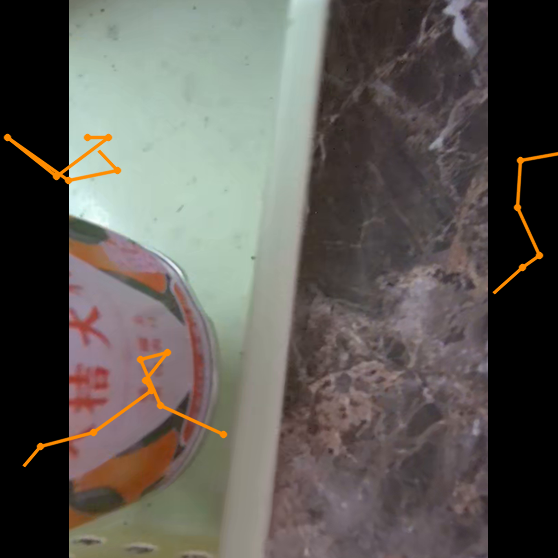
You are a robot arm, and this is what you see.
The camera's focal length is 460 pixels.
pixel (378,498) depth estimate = 13.0 cm
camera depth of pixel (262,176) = 16.5 cm
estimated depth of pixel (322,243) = 15.8 cm
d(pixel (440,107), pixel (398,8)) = 4.1 cm
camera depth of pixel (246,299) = 15.3 cm
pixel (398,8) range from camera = 18.2 cm
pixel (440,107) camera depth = 16.8 cm
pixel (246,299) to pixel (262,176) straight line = 4.3 cm
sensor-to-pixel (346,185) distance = 16.3 cm
